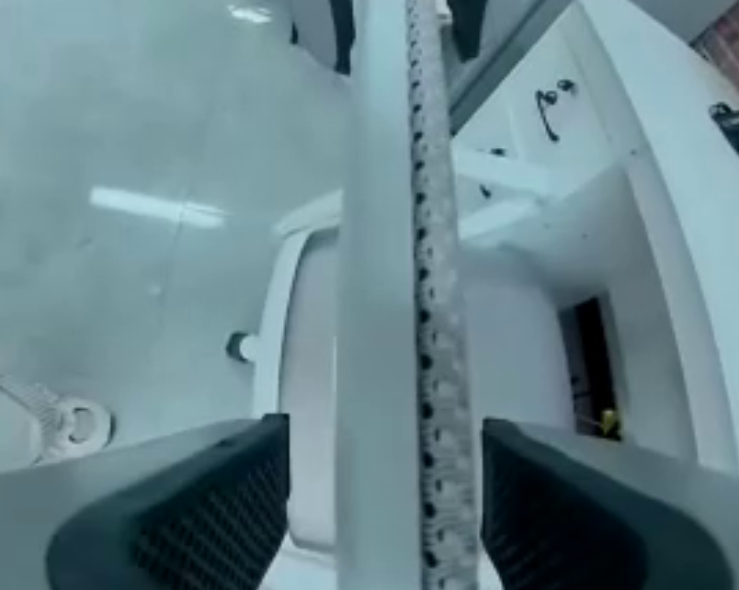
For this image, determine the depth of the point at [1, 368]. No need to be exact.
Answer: 67 cm
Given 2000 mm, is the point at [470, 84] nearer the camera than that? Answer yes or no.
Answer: yes
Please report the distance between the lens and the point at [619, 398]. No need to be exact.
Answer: 111 cm
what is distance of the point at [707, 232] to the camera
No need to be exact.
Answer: 37 cm
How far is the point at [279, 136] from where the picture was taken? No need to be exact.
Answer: 105 cm
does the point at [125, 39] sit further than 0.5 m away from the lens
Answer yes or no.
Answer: yes
